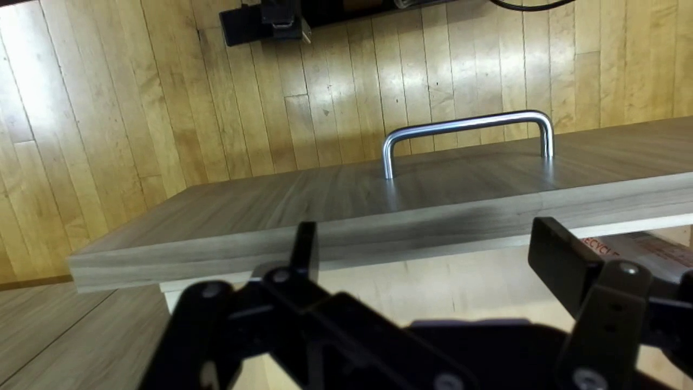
[request] Would you say the spot at (24,245) is behind the spot at (428,186), depth-wise, from the camera's view? (Y/N)
[reply] Y
[request] Which sits further from the lens, the spot at (149,105) or the spot at (206,283)?
[reply] The spot at (149,105)
[request] In this picture, how far from the camera is the spot at (668,103) in centimetres?
[reply] 97.2 cm
